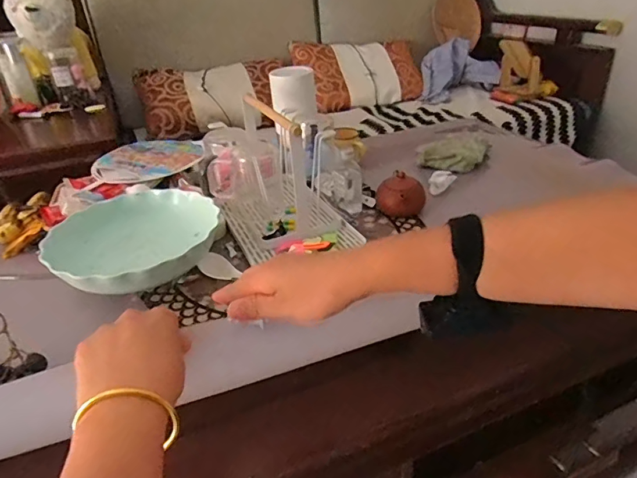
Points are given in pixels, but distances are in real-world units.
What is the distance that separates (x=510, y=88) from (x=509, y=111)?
0.168m

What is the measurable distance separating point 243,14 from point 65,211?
4.770 ft

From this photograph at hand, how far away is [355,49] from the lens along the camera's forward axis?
1.735m

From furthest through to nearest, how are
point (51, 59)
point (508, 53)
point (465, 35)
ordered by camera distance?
point (465, 35) → point (508, 53) → point (51, 59)

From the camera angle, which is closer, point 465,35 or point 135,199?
point 135,199

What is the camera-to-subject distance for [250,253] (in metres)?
0.701

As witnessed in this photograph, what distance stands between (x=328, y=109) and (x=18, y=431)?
149.3 centimetres

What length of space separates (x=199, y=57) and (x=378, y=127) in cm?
91.7

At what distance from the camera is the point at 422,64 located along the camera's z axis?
1.779 meters

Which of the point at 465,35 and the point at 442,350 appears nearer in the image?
the point at 442,350

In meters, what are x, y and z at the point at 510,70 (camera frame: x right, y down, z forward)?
(0.742, -0.650, 1.735)

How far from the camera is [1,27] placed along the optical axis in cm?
146.7

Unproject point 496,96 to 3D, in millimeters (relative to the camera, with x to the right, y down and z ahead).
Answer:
(691, -551, 1744)

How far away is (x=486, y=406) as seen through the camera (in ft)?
1.568

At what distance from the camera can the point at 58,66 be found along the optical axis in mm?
1236

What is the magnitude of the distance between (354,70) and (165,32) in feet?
2.577

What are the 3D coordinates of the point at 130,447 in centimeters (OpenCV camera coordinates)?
(-11.2, 12.4, 26.7)

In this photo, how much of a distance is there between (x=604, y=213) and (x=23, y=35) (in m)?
1.548

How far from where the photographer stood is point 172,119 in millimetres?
1452

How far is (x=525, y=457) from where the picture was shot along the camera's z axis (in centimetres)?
67.6

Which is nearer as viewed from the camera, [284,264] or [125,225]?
[284,264]

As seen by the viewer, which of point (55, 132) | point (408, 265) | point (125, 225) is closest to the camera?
point (408, 265)

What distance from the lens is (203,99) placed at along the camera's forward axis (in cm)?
147.9
